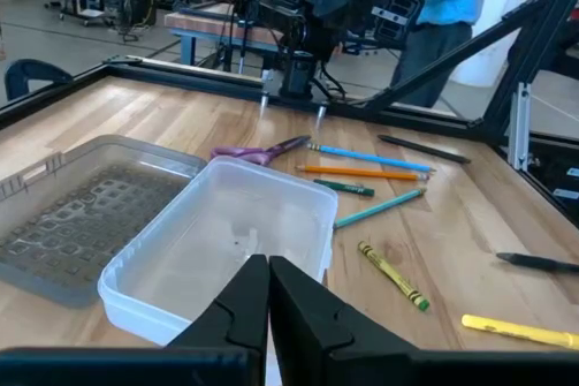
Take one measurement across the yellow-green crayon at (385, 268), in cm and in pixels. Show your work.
True span ≈ 8.0 cm
Opposite edges: (359, 244), (426, 307)
Span in the image = √((426 − 359)² + (307 − 244)²) = 92 px
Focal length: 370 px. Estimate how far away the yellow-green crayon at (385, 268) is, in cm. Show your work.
Distance from the camera = focal length × true span / span in the image = 370 × 8.0 / 92 = 32.2 cm
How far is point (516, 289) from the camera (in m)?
0.331
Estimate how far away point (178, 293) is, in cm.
28.2
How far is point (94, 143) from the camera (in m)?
0.432
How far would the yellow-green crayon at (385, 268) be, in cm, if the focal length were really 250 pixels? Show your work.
Distance from the camera = focal length × true span / span in the image = 250 × 8.0 / 92 = 21.7 cm
